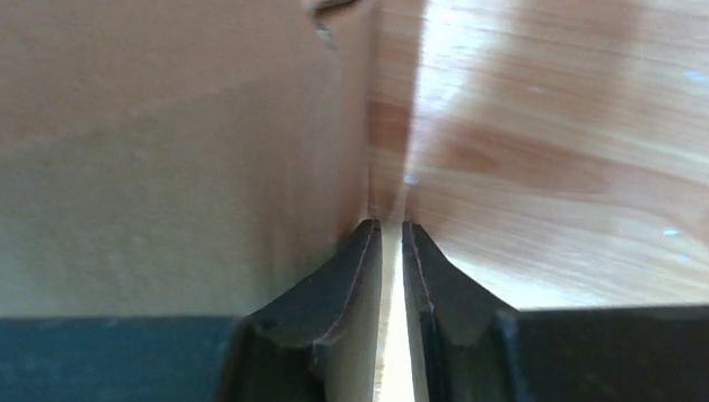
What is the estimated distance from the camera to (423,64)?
0.389ft

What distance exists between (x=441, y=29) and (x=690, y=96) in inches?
2.23

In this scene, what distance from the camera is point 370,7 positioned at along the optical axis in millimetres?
114

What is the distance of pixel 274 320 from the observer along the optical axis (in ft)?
0.256

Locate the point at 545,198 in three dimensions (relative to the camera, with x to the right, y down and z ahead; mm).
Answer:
(51, -1, 124)

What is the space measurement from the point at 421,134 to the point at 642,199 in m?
0.058

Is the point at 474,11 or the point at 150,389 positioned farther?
the point at 474,11

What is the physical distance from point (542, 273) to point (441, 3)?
81mm

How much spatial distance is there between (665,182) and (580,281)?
0.125ft

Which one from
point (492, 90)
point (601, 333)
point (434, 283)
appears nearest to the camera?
point (601, 333)

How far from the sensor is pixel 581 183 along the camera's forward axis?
11.7cm

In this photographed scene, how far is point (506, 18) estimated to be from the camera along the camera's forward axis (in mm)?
104

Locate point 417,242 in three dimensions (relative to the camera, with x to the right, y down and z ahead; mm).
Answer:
(16, 10, 124)

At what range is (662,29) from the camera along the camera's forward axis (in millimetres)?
92

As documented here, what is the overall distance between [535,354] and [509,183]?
0.100 metres

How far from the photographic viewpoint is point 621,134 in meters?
0.107

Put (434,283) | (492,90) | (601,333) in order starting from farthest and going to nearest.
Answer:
(492,90), (434,283), (601,333)

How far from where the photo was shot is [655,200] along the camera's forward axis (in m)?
0.112

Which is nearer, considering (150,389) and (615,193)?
(150,389)

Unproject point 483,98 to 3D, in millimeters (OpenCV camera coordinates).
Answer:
(32, -25, 116)

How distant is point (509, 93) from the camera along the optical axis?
0.113m

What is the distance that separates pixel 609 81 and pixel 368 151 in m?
0.066

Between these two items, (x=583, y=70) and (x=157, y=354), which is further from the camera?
(x=583, y=70)
